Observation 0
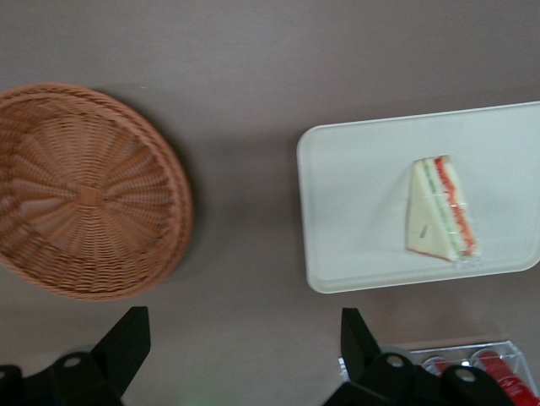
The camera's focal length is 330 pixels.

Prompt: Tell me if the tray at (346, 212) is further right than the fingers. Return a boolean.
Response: True

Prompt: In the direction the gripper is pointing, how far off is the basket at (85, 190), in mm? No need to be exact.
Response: 300 millimetres.

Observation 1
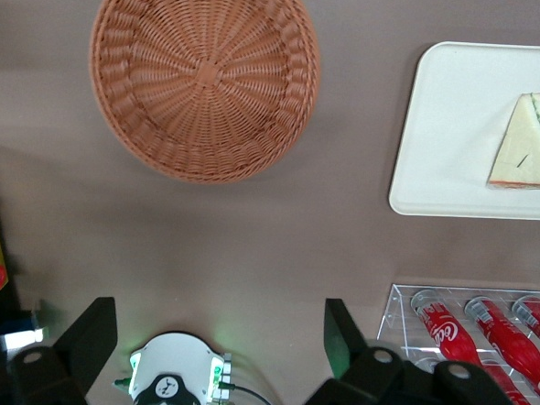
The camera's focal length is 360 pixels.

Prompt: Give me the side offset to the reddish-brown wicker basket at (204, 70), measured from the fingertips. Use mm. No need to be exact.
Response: 48 millimetres left.

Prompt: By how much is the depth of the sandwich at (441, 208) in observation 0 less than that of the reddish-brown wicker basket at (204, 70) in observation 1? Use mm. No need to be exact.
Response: 65 millimetres.

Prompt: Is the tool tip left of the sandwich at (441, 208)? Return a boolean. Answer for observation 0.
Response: True

